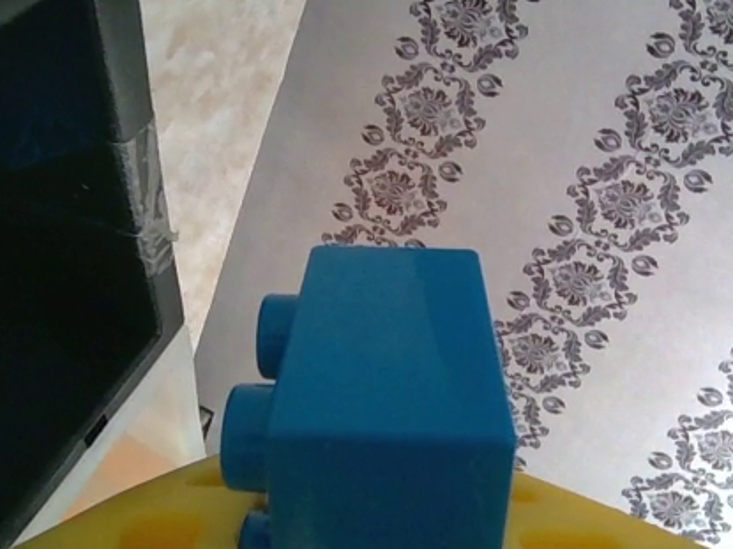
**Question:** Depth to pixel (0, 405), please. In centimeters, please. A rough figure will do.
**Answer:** 15

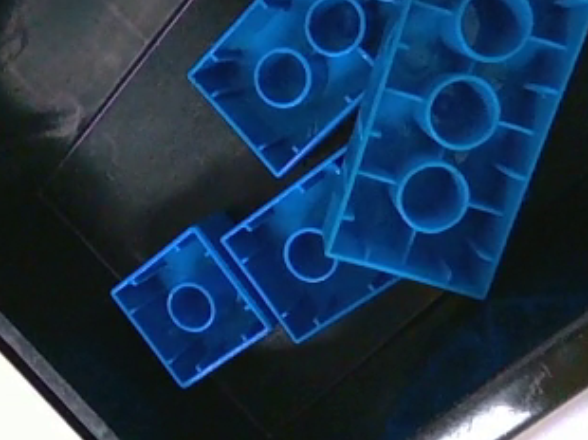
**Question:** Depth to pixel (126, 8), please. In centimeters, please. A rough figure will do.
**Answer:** 17

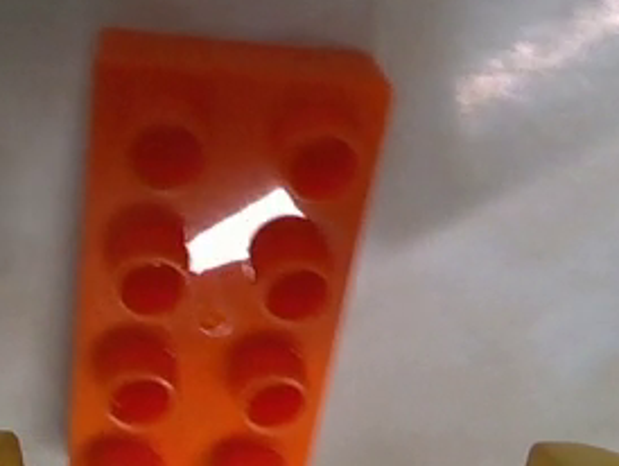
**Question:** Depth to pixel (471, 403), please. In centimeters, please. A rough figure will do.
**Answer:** 13

